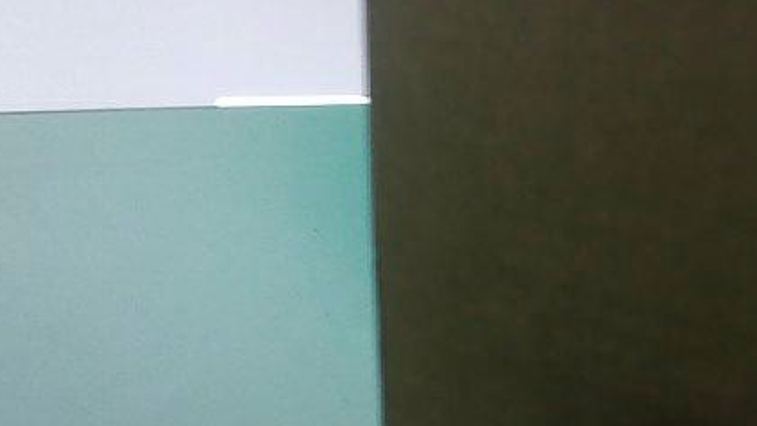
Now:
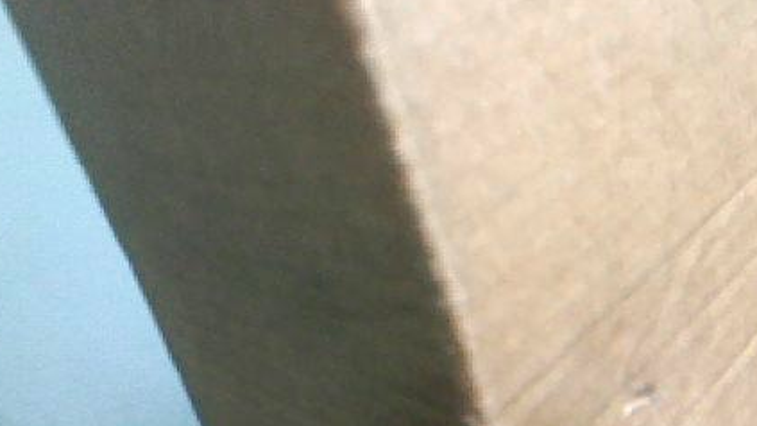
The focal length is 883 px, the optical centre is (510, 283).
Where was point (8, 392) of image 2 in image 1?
out of view
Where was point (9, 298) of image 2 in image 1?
out of view
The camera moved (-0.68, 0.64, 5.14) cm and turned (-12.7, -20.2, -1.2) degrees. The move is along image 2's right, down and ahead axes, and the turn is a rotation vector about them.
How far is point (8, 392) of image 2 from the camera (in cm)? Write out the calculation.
Match in image 1: out of view, so can't triangulate
Depth: about 36.8 cm
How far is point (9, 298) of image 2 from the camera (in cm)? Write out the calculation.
Match in image 1: out of view, so can't triangulate
Depth: about 38.5 cm
